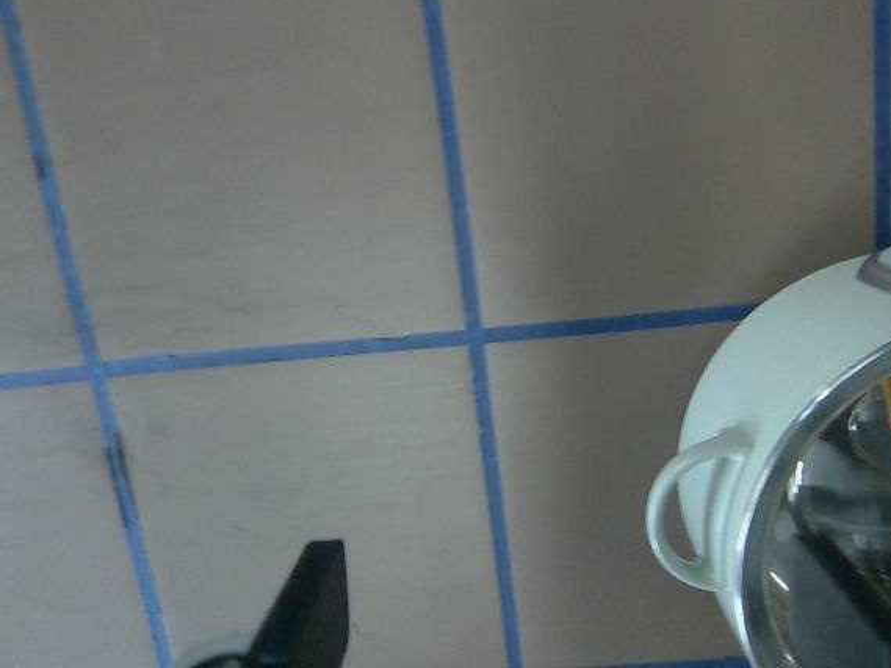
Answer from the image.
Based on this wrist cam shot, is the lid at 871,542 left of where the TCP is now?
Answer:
no
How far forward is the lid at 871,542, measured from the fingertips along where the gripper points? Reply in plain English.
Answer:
Projected onto the approach axis, the distance from the fingertips to the lid at 871,542 comes to 224 mm.
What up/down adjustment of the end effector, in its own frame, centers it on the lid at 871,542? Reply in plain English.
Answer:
The up/down offset of the lid at 871,542 from the tool axis, in gripper coordinates, is 102 mm down.
